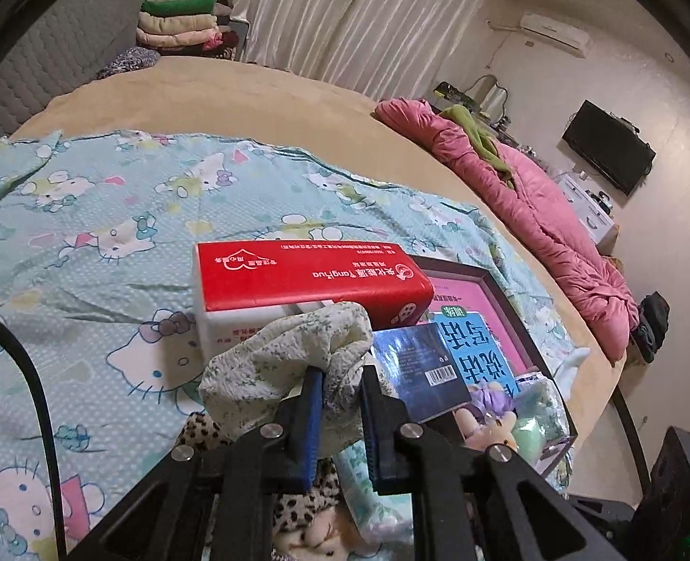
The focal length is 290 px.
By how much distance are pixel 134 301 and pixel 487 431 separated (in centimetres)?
32.6

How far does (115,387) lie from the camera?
0.148 metres

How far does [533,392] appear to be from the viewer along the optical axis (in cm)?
26.5

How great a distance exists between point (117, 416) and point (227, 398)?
4.46 inches

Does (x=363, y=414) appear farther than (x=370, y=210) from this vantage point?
No

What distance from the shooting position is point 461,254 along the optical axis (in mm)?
509

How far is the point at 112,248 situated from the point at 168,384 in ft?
0.508

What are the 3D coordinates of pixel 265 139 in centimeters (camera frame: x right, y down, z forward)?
(-15.4, -27.6, 50.7)

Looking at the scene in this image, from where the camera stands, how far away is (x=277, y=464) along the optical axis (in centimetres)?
6.5

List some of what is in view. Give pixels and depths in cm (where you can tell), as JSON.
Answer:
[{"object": "crumpled cream floral cloth", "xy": [280, 362], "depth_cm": 10.8}, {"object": "pink duvet", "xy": [536, 224], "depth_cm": 74.7}, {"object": "red-and-white tissue box", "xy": [308, 281], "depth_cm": 18.5}, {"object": "Hello Kitty sheet", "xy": [85, 253]}]

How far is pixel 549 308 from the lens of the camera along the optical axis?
20.39 inches

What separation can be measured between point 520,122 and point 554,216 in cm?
217.4

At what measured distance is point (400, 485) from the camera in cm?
6.0

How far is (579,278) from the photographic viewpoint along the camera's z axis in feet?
2.136

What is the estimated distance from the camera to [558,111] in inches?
70.35

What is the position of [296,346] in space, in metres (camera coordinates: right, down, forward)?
(-0.018, 0.025, 0.107)

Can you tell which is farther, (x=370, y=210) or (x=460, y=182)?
(x=460, y=182)
